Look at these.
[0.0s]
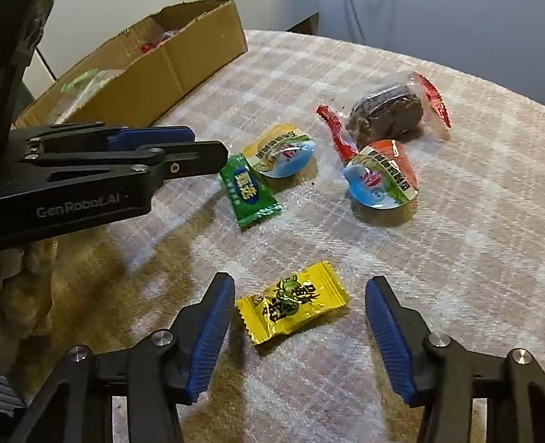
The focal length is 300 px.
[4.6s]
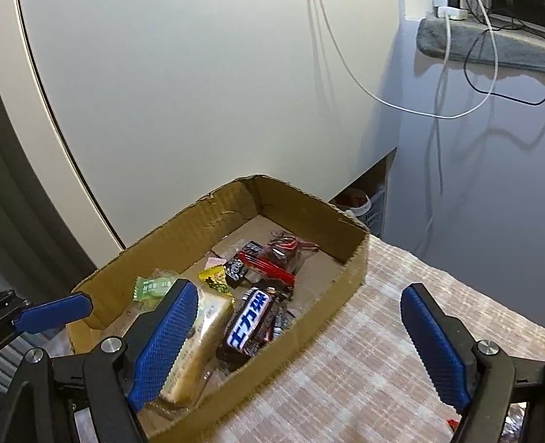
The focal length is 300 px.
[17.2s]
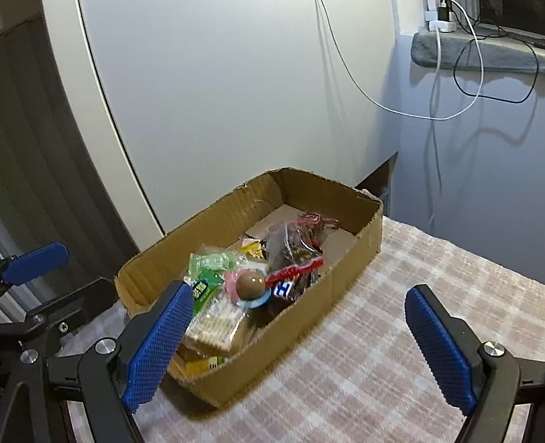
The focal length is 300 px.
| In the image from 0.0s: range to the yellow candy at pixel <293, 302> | 5.0 in |
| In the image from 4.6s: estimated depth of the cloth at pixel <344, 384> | 8.2 in |
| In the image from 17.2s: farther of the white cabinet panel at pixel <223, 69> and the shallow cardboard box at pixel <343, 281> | The white cabinet panel |
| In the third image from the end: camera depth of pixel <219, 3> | 10.2 in |
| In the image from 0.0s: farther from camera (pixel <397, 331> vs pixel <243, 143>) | Pixel <243, 143> |
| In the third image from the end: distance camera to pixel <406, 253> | 5.3 in |
